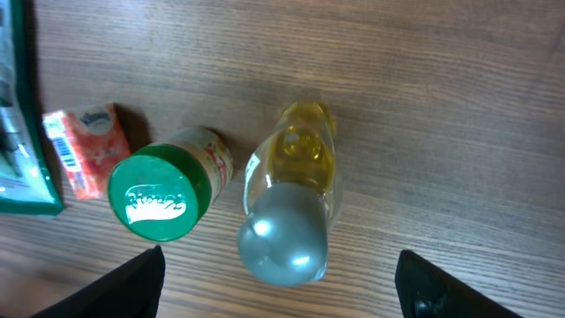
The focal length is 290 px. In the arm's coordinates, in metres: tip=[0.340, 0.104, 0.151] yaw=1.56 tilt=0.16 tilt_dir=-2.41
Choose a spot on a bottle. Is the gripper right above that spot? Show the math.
Bottle: at (291, 203)
Where the gripper would land: (279, 262)
Offset right in the picture ≈ 0.004 m
Offset up in the picture ≈ 0.017 m
Picture right, in the arm's axes = (cos(yaw), sin(yaw)) = (cos(1.56), sin(1.56)) = (0.011, 1.000)
Picture up, in the arm's axes = (-sin(yaw), cos(yaw)) = (-1.000, 0.011)
Move = offset right · picture right + offset up · picture up = 0.004 · (0.011, 1.000) + 0.017 · (-1.000, 0.011) = (-0.017, 0.004) m
New position = tip + move = (0.340, 0.104) + (-0.017, 0.004) = (0.323, 0.108) m
Length of the move = √((-0.017)² + 0.004²) = 0.017 m
Lined up (within 0.02 m)? 0.017 < 0.02, so yes
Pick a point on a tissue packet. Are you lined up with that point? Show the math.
Tissue packet: at (88, 145)
Where the gripper would land: (279, 262)
Offset right in the picture ≈ -0.168 m
Offset up in the picture ≈ 0.001 m
Picture right, in the arm's axes = (cos(yaw), sin(yaw)) = (cos(1.56), sin(1.56)) = (0.011, 1.000)
Picture up, in the arm's axes = (-sin(yaw), cos(yaw)) = (-1.000, 0.011)
Move = offset right · picture right + offset up · picture up = -0.168 · (0.011, 1.000) + 0.001 · (-1.000, 0.011) = (-0.003, -0.168) m
New position = tip + move = (0.340, 0.104) + (-0.003, -0.168) = (0.337, -0.064) m
Length of the move = √((-0.003)² + (-0.168)²) = 0.168 m
Lined up (within 0.02 m)? 0.168 ≥ 0.02, so no
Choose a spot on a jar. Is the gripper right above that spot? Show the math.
Jar: at (163, 194)
Where the gripper would land: (279, 262)
Offset right in the picture ≈ -0.085 m
Offset up in the picture ≈ -0.019 m, after correcting for the viewing angle (in raw pixels, the point is above the landing spot)
Picture right, in the arm's axes = (cos(yaw), sin(yaw)) = (cos(1.56), sin(1.56)) = (0.011, 1.000)
Picture up, in the arm's axes = (-sin(yaw), cos(yaw)) = (-1.000, 0.011)
Move = offset right · picture right + offset up · picture up = -0.085 · (0.011, 1.000) + (-0.019) · (-1.000, 0.011) = (0.018, -0.085) m
New position = tip + move = (0.340, 0.104) + (0.018, -0.085) = (0.358, 0.019) m
Length of the move = √(0.018² + (-0.085)²) = 0.087 m
Lined up (within 0.02 m)? 0.087 ≥ 0.02, so no
